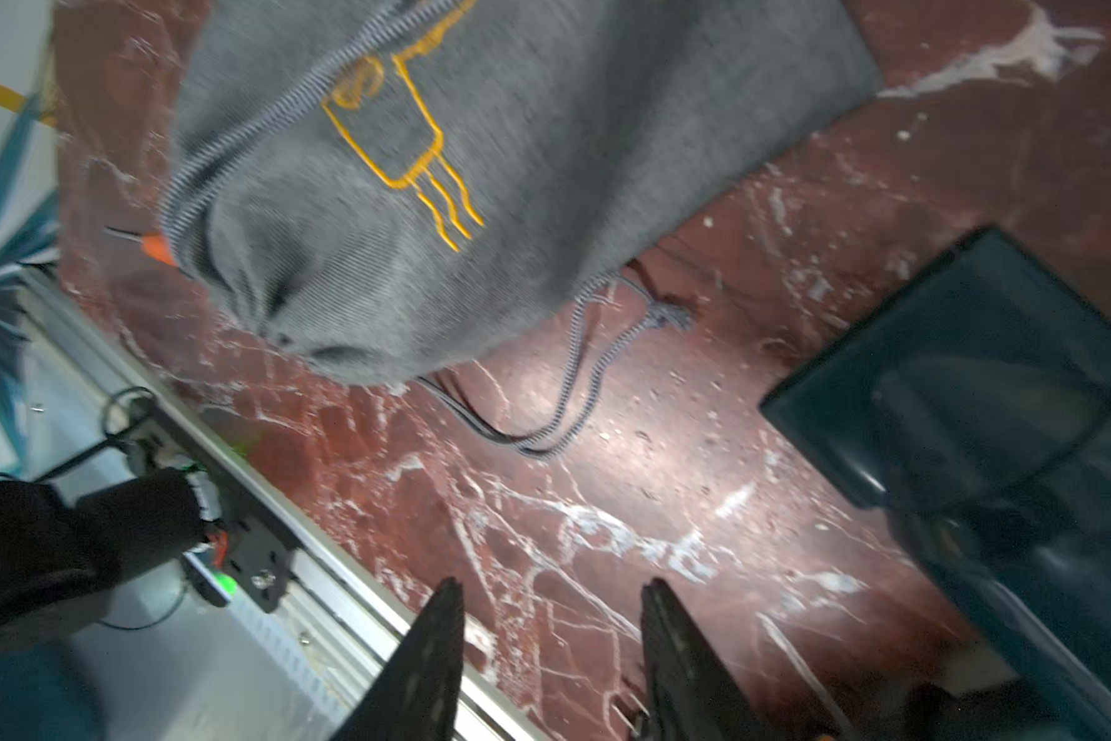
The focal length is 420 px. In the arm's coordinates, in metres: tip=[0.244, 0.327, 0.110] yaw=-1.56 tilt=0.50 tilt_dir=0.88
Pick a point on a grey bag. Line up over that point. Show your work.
Grey bag: pixel (436, 152)
Spot straight below the gripper: (638, 450)
Offset right in the image ≈ -0.042 m
Offset up in the image ≈ 0.098 m
Image right, in the arm's axes = (cos(yaw), sin(yaw)) = (cos(-1.56), sin(-1.56)) = (0.011, -1.000)
Image up, in the arm's axes = (-sin(yaw), cos(yaw)) = (1.000, 0.011)
Move = offset right × image right + offset up × image up = -0.042 × (0.011, -1.000) + 0.098 × (1.000, 0.011) = (0.098, 0.043) m
Goal = tip + move = (0.244, 0.327) + (0.098, 0.043) = (0.342, 0.370) m
Length of the move = √(0.098² + 0.043²) = 0.107 m
Lined up already (within 0.02 m)? 0.107 ≥ 0.02, so no
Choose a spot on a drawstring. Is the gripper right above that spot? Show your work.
Drawstring: pixel (661, 314)
Spot straight below the gripper: (638, 450)
Offset right in the image ≈ 0.008 m
Offset up in the image ≈ 0.057 m
Image right, in the arm's axes = (cos(yaw), sin(yaw)) = (cos(-1.56), sin(-1.56)) = (0.011, -1.000)
Image up, in the arm's axes = (-sin(yaw), cos(yaw)) = (1.000, 0.011)
Move = offset right × image right + offset up × image up = 0.008 × (0.011, -1.000) + 0.057 × (1.000, 0.011) = (0.057, -0.007) m
Goal = tip + move = (0.244, 0.327) + (0.057, -0.007) = (0.301, 0.320) m
Length of the move = √(0.057² + (-0.007)²) = 0.057 m
Lined up (within 0.02 m)? 0.057 ≥ 0.02, so no
